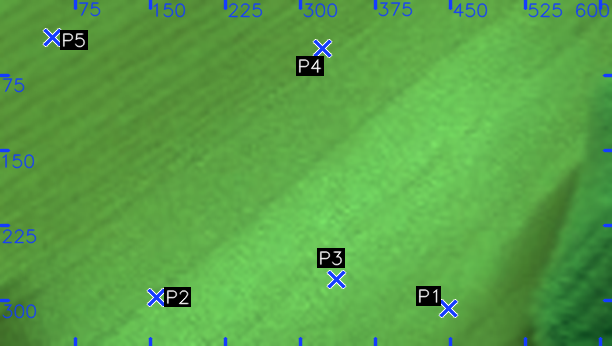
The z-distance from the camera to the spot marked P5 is 117 millimetres.
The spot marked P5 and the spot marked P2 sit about 43 millimetres from each other.
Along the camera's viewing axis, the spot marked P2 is 100 millimetres out.
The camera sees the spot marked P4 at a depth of 117 millimetres.
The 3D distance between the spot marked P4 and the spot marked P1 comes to 43 millimetres.
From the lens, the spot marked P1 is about 100 millimetres away.
